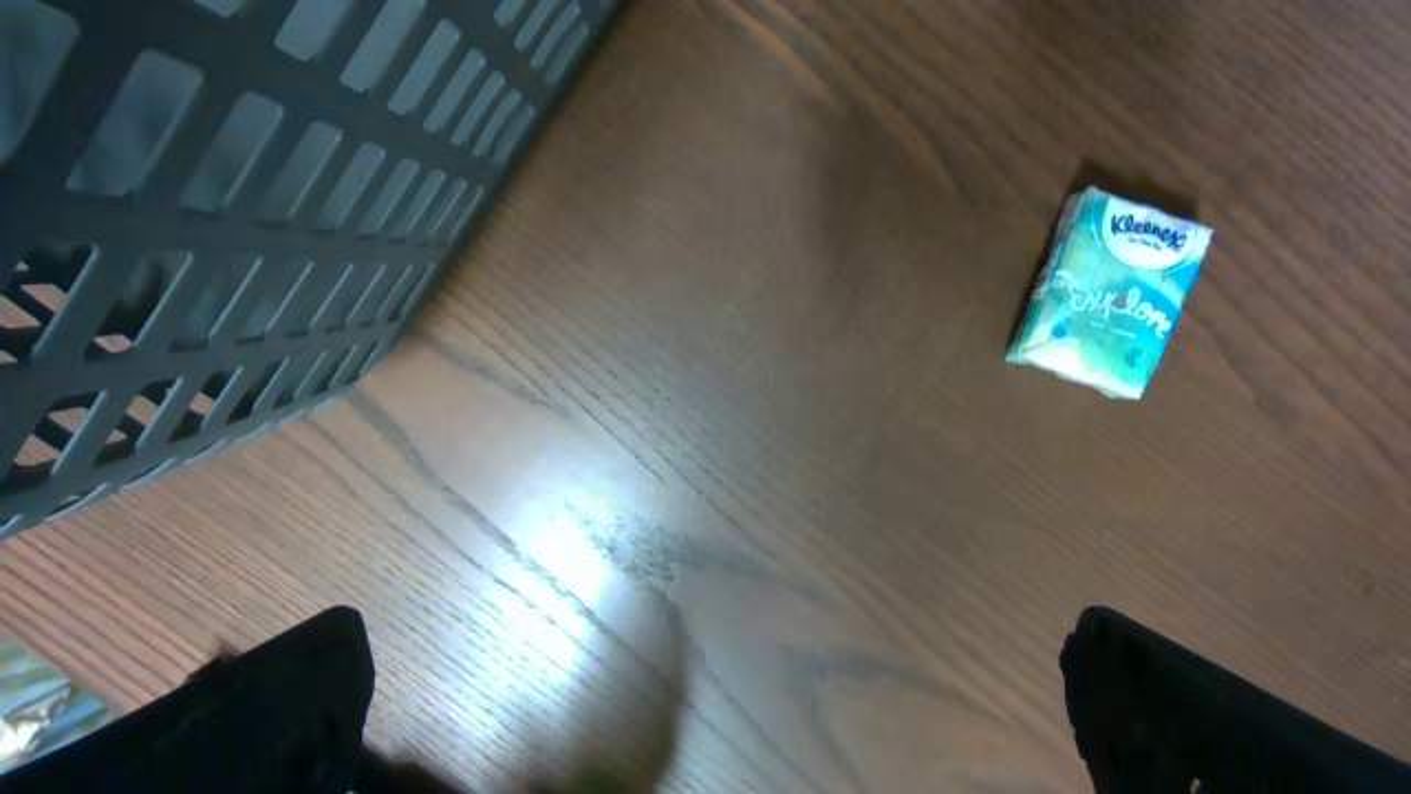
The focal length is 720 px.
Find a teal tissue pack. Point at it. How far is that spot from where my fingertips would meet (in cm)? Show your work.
Where the fingertips would meet: pixel (704, 652), depth ≈ 9.5 cm
Teal tissue pack: pixel (1129, 250), depth ≈ 28.0 cm
Ahead = object depth - fingertip depth = 28.0 - 9.5 = 18.5 cm
Right of the fingertips ≈ 16.6 cm
Down from the fingertips ≈ -9.2 cm
Straight-line distance = √(ahead² + right² + down²) = √(18.5² + 16.6² + (-9.2)²) = 26.5 cm
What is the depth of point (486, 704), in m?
0.351
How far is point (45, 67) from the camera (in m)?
0.099
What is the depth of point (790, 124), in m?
0.313
